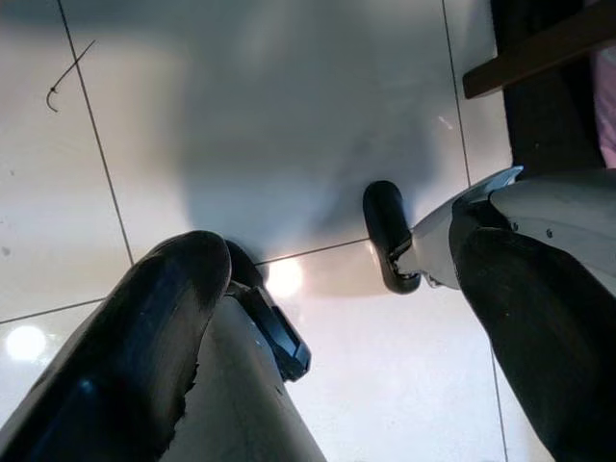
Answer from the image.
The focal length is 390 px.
Could you estimate how far the point at [211, 258] is from the camera?

The image puts the point at [211, 258] at a depth of 90 millimeters.

I wonder if the point at [350, 395] is further away from the camera than the point at [34, 223]. True or false?

true

What is the distance between the camera and the point at [342, 364]?

The image puts the point at [342, 364] at a depth of 666 millimeters.

